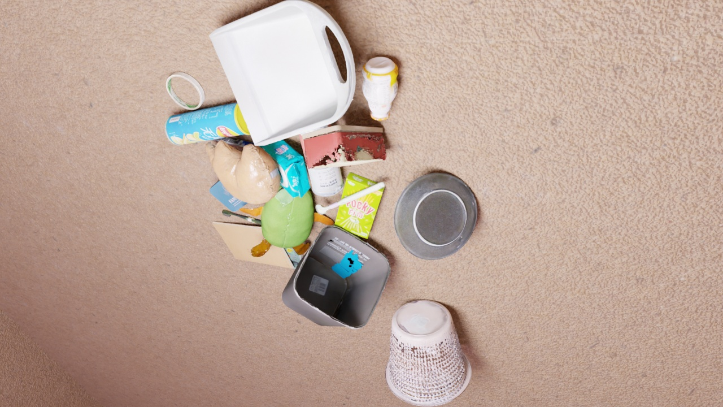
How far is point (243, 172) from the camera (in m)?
1.054
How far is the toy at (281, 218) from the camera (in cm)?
123.5
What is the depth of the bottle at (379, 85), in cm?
91.7
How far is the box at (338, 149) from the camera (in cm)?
96.2
